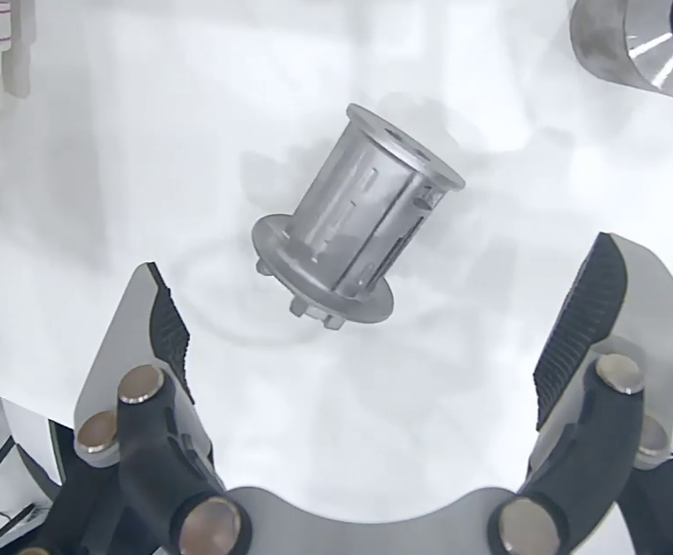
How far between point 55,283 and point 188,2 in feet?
0.546

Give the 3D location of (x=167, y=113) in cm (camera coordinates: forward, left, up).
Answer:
(17.9, 7.1, 6.6)

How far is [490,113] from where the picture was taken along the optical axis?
14.5 cm

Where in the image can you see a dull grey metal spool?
(358, 214)

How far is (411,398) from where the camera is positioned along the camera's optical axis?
0.225 metres

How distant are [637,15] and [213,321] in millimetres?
215

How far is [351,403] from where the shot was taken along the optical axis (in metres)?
0.236

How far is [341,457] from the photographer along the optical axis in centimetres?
25.8

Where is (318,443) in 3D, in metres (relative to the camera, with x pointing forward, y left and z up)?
(0.258, 0.010, -0.094)

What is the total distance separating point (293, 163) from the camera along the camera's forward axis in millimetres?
176

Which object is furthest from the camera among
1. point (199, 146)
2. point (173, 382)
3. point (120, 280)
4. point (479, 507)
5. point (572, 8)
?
point (120, 280)

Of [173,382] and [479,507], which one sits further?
[173,382]

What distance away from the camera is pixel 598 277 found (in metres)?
0.091

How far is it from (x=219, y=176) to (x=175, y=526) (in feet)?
0.476

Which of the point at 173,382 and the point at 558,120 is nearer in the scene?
the point at 173,382

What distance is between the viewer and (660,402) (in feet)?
0.254

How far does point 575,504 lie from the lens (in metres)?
0.064

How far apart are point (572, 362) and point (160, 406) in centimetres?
7.8
